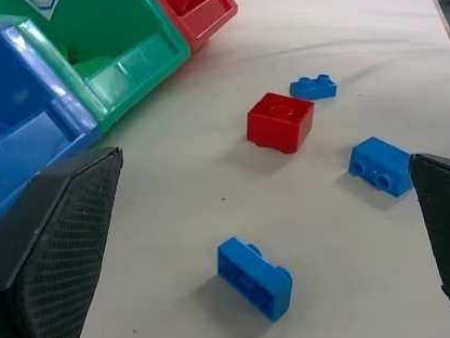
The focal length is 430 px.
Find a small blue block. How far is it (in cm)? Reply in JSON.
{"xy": [307, 88], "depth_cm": 31.3}
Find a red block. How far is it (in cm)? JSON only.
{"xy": [278, 122], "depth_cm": 24.8}
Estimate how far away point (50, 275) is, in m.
0.064
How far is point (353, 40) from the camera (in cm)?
41.8
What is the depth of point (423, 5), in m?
0.525
